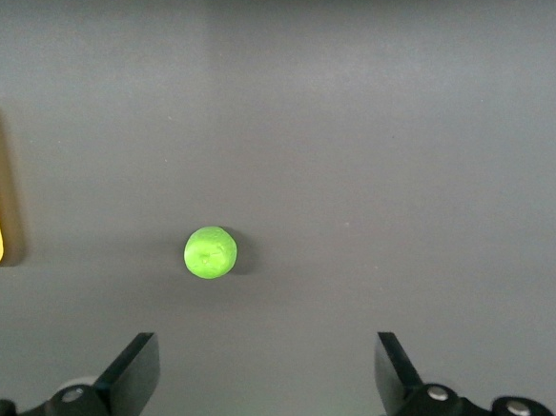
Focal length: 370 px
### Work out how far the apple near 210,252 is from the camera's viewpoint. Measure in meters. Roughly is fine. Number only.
0.52

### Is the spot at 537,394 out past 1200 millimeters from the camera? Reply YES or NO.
NO

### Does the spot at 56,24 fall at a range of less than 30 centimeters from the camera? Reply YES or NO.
NO

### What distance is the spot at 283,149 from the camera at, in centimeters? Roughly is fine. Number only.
55

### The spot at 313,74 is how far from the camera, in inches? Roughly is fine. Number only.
21

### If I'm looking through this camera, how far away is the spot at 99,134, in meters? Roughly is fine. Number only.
0.56

